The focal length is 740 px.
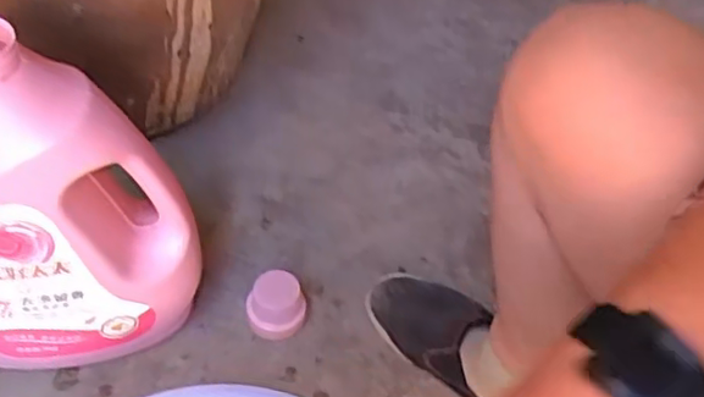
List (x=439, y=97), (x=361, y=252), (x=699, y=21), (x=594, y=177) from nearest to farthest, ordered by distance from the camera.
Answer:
(x=594, y=177)
(x=361, y=252)
(x=439, y=97)
(x=699, y=21)

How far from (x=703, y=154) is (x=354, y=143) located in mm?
646

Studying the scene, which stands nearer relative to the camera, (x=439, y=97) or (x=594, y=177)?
(x=594, y=177)

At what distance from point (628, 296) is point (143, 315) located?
1.632ft

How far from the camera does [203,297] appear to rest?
784 millimetres

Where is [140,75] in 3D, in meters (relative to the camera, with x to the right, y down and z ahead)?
(-0.225, -0.131, 0.790)

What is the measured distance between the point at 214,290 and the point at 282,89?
35.1 cm

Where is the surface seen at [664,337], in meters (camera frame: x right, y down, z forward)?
(0.121, 0.054, 0.287)

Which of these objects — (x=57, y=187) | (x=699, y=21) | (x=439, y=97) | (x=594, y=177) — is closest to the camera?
(x=594, y=177)

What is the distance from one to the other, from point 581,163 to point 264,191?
0.57 meters

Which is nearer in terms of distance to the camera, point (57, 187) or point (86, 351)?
point (57, 187)

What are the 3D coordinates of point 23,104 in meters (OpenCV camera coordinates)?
(-0.229, -0.066, 0.518)

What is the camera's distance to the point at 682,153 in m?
0.35

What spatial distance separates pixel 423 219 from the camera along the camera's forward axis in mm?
882

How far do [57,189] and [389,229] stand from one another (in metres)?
0.41

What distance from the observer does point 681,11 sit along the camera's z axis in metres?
1.27

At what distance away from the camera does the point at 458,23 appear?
3.767ft

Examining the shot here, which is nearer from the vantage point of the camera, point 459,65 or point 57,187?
point 57,187

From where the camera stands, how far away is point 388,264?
83.9 centimetres

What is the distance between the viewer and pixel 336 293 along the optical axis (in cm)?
80.7

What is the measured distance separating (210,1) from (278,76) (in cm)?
28.7

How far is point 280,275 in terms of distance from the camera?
0.75 m

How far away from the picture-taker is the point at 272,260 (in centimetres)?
82.3
